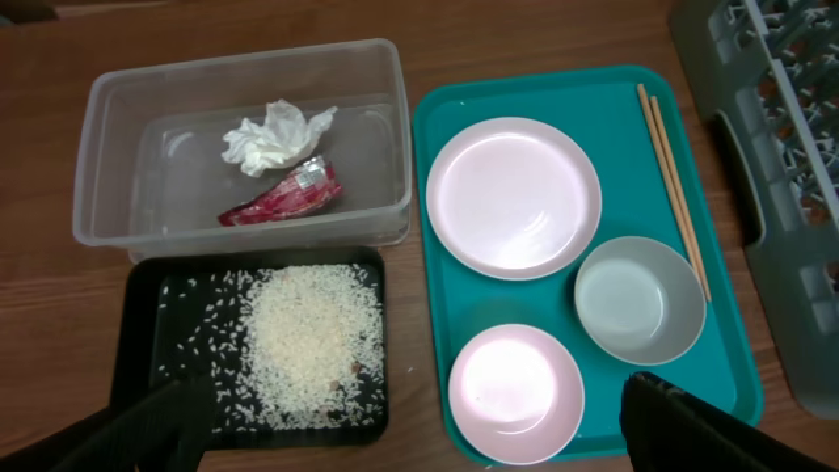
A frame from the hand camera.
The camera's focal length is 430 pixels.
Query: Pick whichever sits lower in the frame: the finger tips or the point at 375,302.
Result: the finger tips
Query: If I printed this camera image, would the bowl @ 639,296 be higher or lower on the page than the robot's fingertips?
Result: higher
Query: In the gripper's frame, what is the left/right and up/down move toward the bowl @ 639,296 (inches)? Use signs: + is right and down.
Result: 8.9, 6.9
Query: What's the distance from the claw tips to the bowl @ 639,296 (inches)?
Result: 16.3
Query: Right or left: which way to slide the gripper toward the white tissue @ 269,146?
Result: left
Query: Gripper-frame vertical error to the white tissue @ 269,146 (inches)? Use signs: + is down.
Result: 1.7
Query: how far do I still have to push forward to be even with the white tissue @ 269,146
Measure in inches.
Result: 15.2
